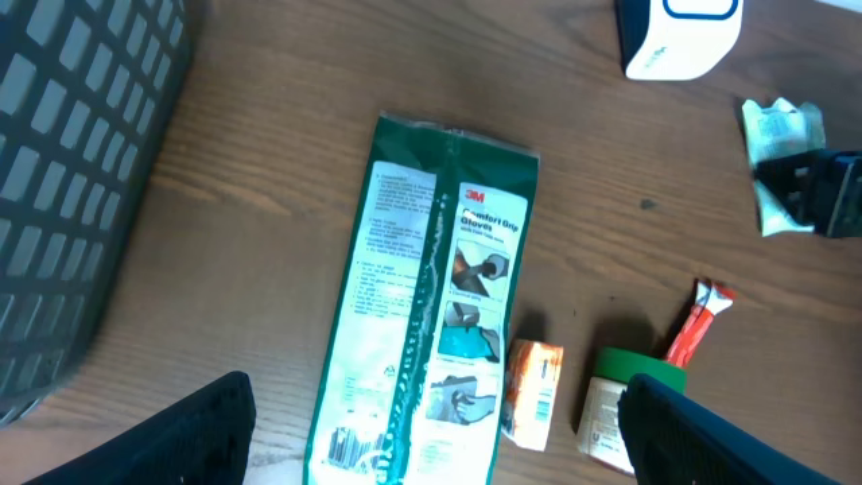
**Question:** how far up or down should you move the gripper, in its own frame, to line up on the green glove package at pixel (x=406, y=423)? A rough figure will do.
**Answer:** 7 inches down

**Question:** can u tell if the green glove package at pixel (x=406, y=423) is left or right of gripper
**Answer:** left

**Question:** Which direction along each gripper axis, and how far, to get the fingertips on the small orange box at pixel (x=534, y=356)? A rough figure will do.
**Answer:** 3 inches to the right, then 6 inches down, then 7 inches forward

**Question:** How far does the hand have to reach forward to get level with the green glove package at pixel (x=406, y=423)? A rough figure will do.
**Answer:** 6 inches

